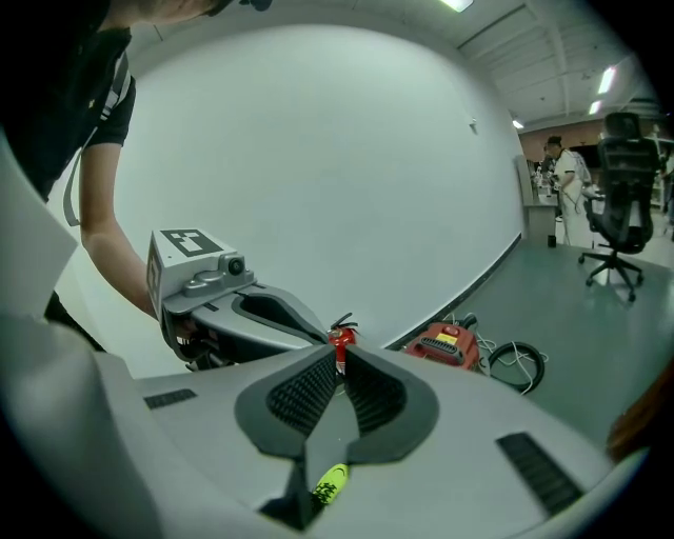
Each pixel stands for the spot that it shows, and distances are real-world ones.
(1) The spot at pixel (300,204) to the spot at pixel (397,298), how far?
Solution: ~66.9 cm.
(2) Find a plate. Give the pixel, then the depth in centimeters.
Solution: I can't spot any plate.
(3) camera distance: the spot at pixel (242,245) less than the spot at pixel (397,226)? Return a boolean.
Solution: True
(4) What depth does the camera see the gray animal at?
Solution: No gray animal in view, so I can't say.
